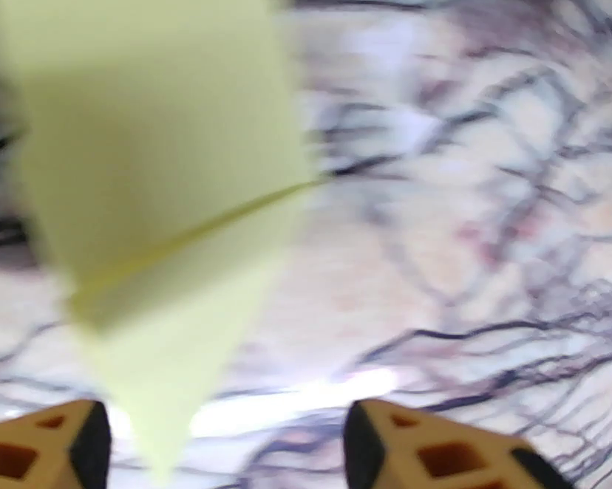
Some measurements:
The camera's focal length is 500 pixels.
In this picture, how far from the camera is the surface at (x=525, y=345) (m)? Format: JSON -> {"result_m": 0.233}
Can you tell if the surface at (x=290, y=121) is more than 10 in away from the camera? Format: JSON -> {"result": false}
